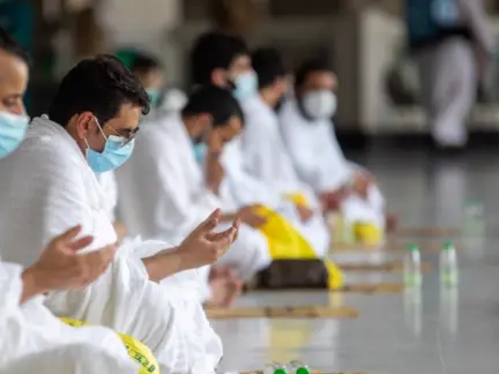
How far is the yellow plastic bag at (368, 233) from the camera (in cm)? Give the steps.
Opposite edges: (354, 233), (383, 233)
True size ≈ 19.3 cm
Apparent size = 383 - 354 = 29 px
Focal length ≈ 2870 px
Depth = focal length · true size / apparent size = 2870 · 19.3 / 29 = 1910.0 cm
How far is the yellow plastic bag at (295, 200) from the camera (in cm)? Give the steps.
Opposite edges: (285, 196), (308, 200)
True size ≈ 14.1 cm
Apparent size = √((308 - 285)² + (200 - 196)²) = 23 px
Depth = focal length · true size / apparent size = 2870 · 14.1 / 23 = 1759.4 cm
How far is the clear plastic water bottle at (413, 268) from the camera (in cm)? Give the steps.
Opposite edges: (411, 244), (412, 286)
True size ≈ 22.1 cm
Apparent size = √((412 - 411)² + (286 - 244)²) = 42 px
Depth = focal length · true size / apparent size = 2870 · 22.1 / 42 = 1510.2 cm
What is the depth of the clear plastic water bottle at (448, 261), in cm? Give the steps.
Opposite edges: (447, 241), (450, 286)
True size ≈ 23.7 cm
Apparent size = √((450 - 447)² + (286 - 241)²) = 45 px
Depth = focal length · true size / apparent size = 2870 · 23.7 / 45 = 1511.5 cm
